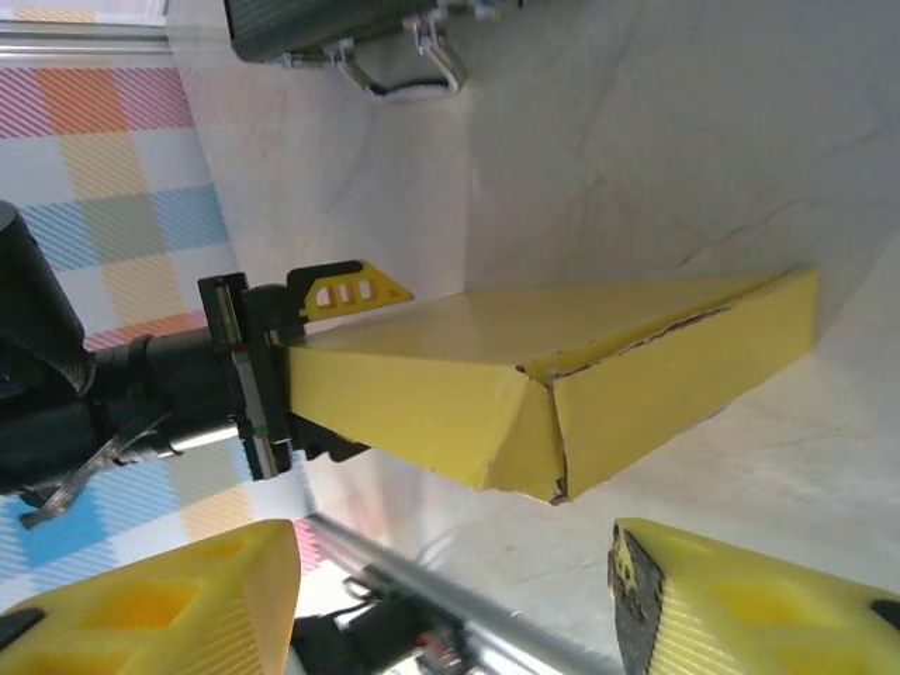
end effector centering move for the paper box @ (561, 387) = right: 2.5 cm, then up: 0.9 cm
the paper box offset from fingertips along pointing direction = 3.8 cm
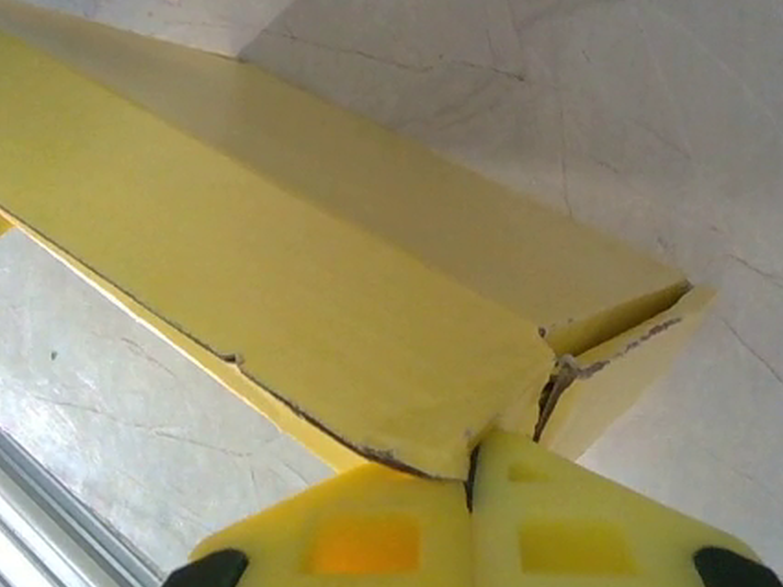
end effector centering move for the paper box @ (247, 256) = left: 3.3 cm, then up: 1.7 cm
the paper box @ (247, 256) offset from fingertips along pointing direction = 2.6 cm
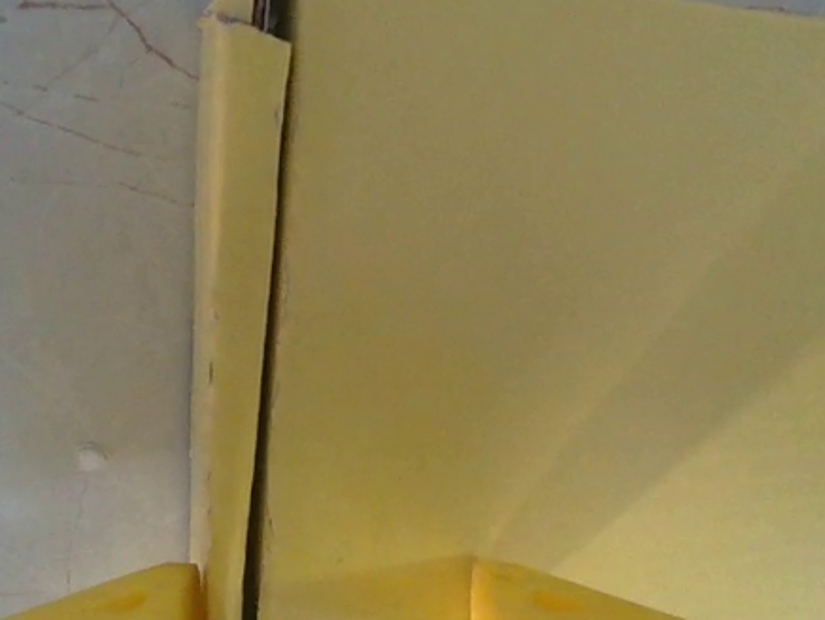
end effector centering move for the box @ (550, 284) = right: 2.8 cm, then up: 3.5 cm
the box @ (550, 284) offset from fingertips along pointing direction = 2.0 cm
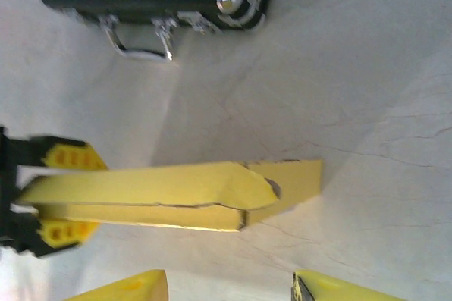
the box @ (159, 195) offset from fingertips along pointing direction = 6.3 cm
